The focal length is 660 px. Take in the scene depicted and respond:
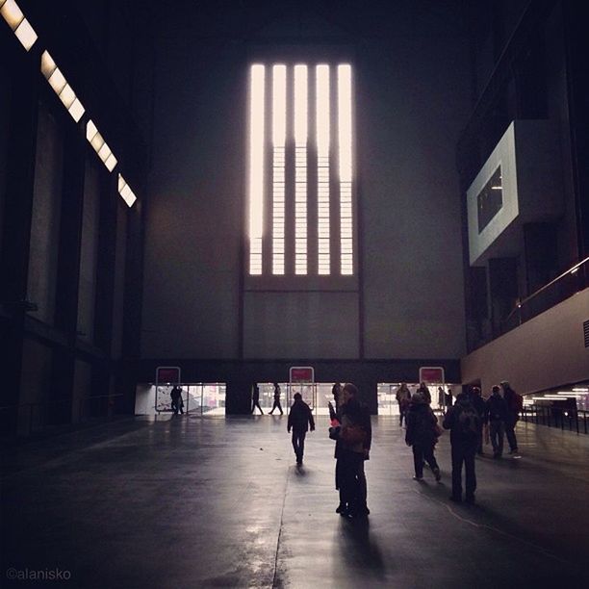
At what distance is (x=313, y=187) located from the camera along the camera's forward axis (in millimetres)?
35906

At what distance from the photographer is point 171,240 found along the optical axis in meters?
35.8

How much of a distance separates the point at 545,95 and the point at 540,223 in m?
5.24

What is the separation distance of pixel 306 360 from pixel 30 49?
20.2 metres

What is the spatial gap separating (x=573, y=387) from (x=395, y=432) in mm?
5487

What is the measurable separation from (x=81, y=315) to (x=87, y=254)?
2.77 m

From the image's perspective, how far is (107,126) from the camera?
3067cm

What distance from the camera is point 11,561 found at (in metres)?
5.95

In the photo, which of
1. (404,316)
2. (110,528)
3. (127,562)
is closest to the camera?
(127,562)

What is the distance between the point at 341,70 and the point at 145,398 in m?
21.2

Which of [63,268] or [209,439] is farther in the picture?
[63,268]

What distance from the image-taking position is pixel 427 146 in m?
36.7

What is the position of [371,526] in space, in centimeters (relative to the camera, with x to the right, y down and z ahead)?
(86, 261, 744)

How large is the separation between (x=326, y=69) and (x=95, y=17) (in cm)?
1302

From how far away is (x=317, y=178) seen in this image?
36.1 m

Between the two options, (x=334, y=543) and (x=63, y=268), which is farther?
(x=63, y=268)

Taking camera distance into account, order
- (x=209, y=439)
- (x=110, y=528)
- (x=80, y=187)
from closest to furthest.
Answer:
(x=110, y=528)
(x=209, y=439)
(x=80, y=187)

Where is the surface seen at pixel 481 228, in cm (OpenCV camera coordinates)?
(889, -313, 3142)

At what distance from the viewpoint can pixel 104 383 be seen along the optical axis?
102 ft

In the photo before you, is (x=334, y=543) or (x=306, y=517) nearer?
(x=334, y=543)

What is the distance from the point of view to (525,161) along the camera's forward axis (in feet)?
81.6

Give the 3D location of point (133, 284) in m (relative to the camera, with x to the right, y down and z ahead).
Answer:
(-8.61, -0.54, 35.34)

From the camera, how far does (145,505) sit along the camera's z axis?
865cm
